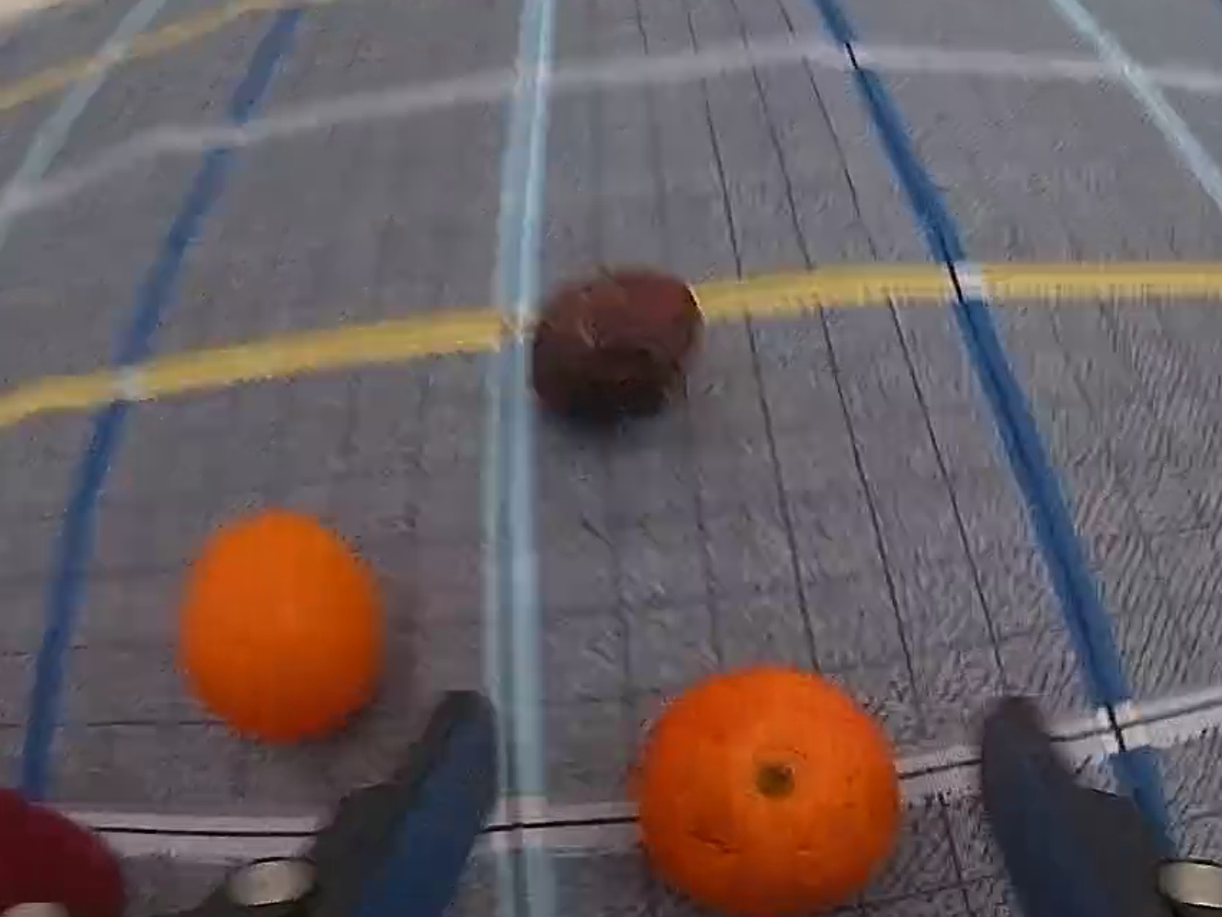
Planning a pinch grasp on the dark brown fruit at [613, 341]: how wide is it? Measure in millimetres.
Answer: 31
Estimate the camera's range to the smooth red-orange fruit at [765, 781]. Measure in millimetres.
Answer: 109
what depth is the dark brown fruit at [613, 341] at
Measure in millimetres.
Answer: 158
